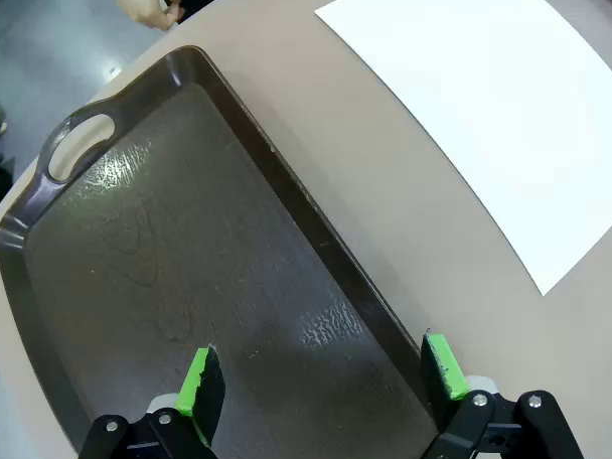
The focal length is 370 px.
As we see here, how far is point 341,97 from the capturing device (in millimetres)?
267

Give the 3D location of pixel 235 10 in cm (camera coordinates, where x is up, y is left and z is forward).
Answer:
(21.0, 6.9, 30.1)

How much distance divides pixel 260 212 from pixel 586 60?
0.329m

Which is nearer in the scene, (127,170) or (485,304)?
(485,304)

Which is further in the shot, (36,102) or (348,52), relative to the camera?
(36,102)

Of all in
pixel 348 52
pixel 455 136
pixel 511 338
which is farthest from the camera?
pixel 348 52

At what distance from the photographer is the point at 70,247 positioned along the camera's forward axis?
0.919 feet

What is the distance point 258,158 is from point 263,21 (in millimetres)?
143

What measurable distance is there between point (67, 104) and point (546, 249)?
200.1cm

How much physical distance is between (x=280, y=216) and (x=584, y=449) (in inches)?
12.28

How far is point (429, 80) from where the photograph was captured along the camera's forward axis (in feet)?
0.847

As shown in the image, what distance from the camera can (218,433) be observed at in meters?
0.234

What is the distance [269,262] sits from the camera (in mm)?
249

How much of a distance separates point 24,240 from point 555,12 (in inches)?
22.95

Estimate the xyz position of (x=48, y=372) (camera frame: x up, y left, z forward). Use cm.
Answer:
(-12.9, 23.4, 25.2)

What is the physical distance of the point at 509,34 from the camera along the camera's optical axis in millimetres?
254

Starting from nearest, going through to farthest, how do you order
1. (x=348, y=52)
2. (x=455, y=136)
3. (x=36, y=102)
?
(x=455, y=136) → (x=348, y=52) → (x=36, y=102)

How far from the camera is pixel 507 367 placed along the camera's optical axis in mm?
215

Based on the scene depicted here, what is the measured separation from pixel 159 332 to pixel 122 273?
2.29 inches

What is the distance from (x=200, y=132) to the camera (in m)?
0.274

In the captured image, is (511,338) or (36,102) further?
(36,102)

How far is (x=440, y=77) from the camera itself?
25.7 cm

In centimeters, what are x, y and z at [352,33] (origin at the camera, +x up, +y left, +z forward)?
(16.6, -3.9, 27.6)
